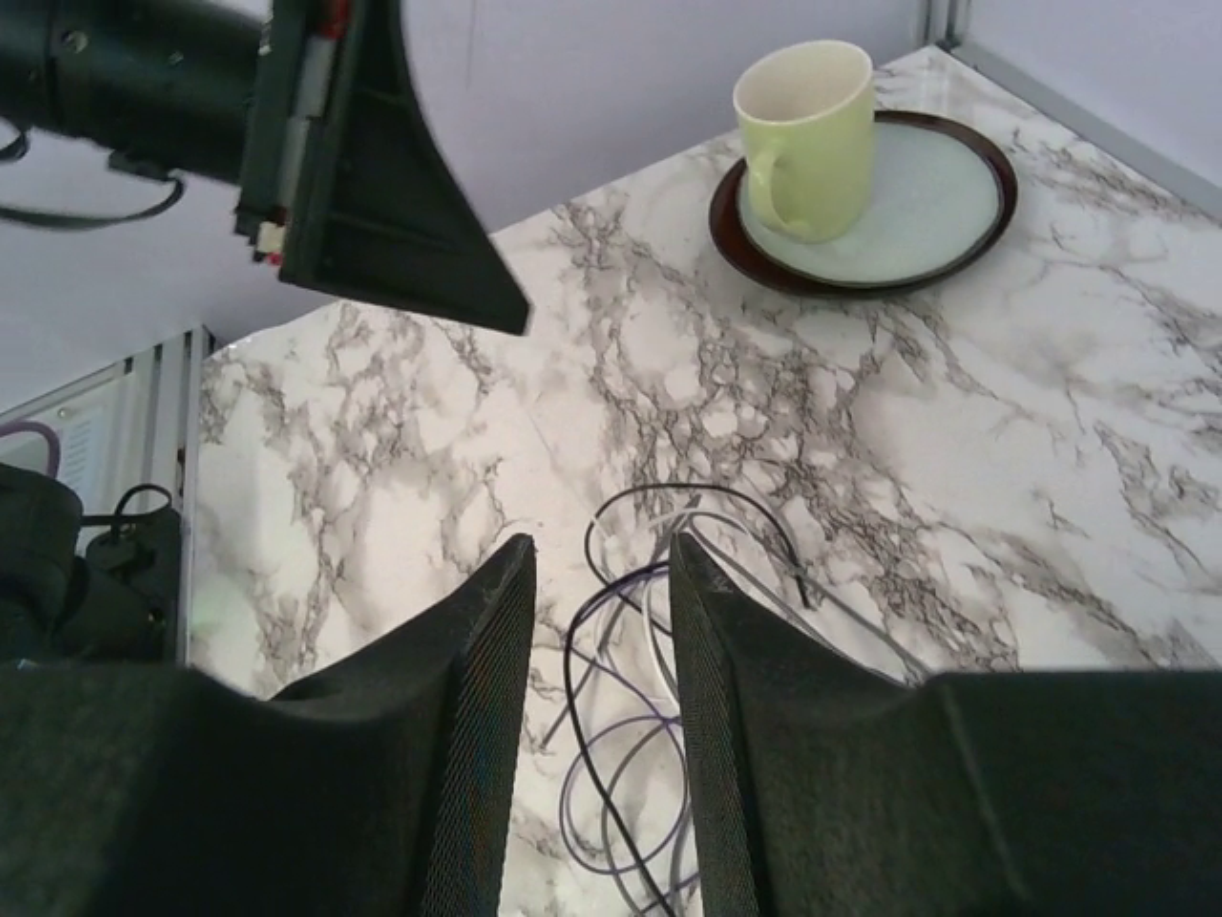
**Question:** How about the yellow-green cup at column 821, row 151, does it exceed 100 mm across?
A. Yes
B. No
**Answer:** B. No

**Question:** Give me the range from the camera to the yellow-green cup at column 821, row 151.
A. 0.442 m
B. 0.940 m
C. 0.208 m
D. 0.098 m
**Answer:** A. 0.442 m

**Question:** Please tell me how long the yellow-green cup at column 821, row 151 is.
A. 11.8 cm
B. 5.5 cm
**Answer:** A. 11.8 cm

